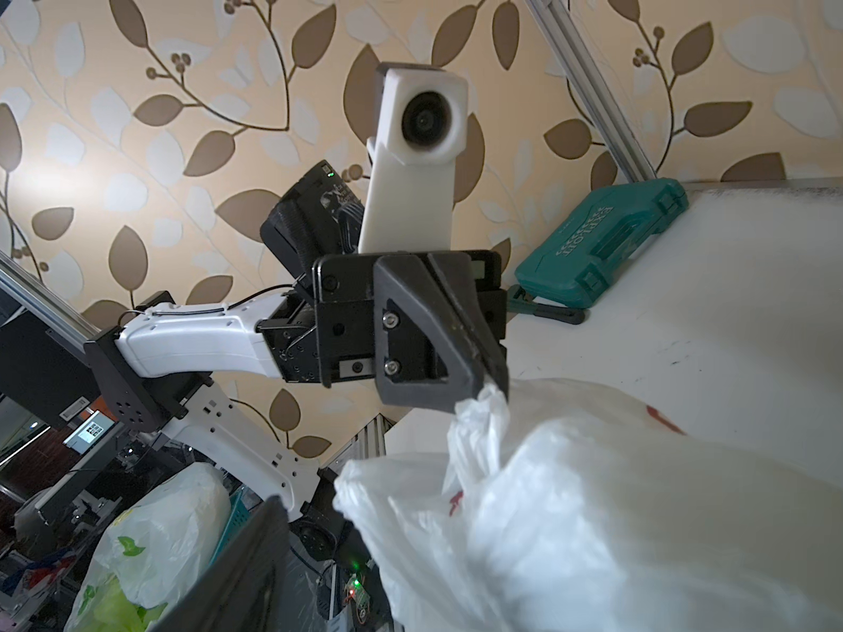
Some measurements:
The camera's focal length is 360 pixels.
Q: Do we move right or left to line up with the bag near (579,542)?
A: right
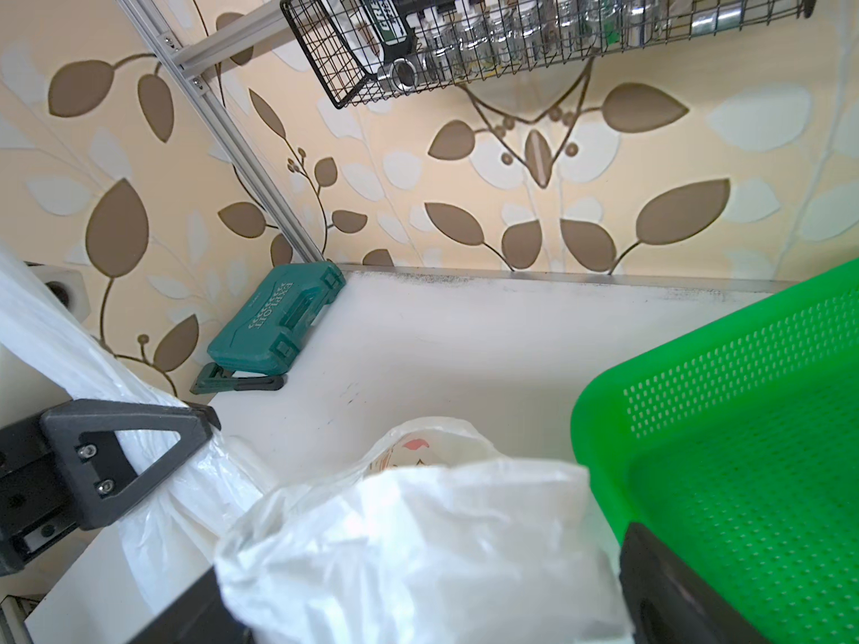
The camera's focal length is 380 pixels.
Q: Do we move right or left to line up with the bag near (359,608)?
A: left
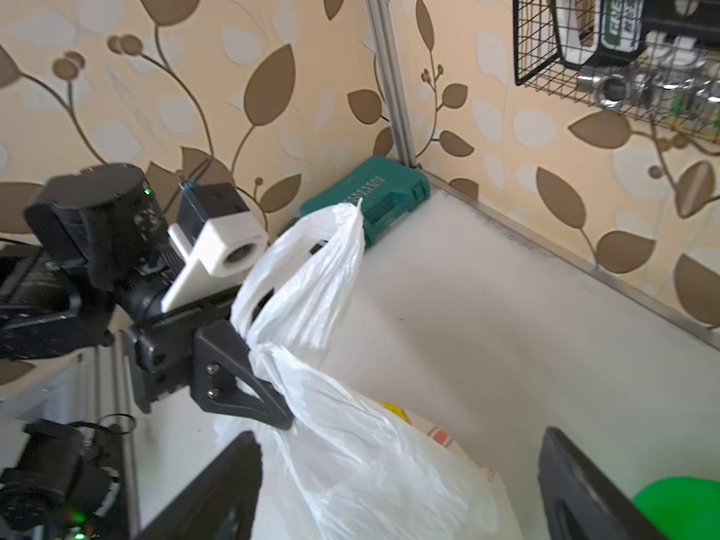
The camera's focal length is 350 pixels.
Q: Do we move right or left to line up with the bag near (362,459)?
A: left
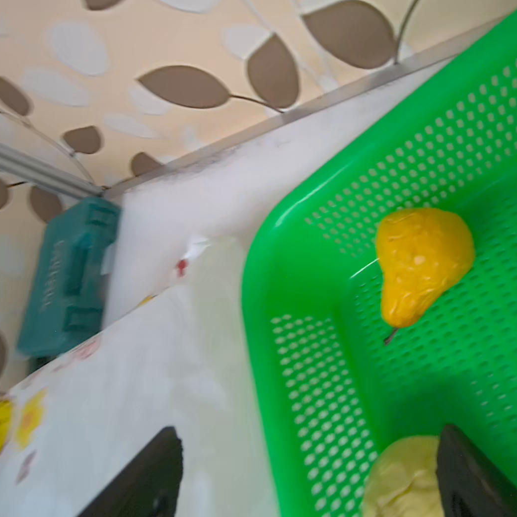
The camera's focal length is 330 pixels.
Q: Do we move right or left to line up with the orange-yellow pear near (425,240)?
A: right
